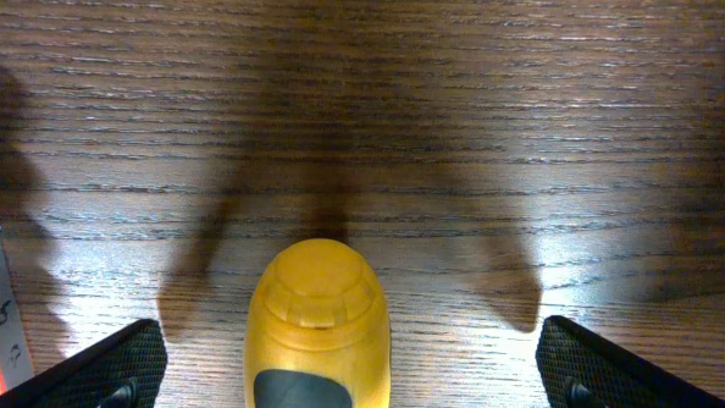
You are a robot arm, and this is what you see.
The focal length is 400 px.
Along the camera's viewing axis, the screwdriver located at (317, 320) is 7 cm out.
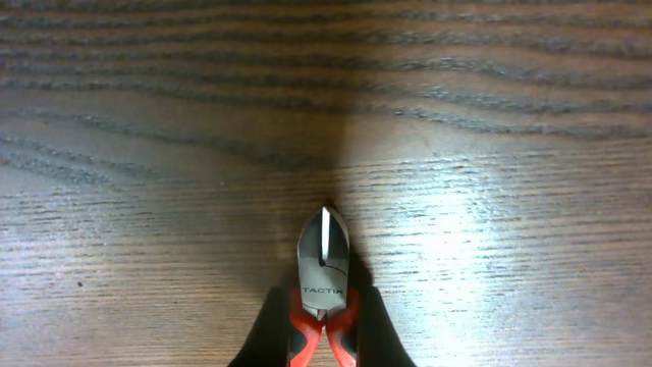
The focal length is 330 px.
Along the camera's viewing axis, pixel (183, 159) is 8 cm out.
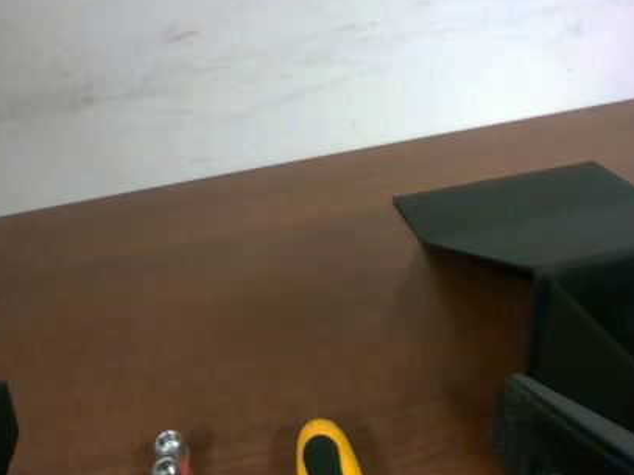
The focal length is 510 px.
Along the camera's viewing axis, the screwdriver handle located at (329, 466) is 24 cm out.
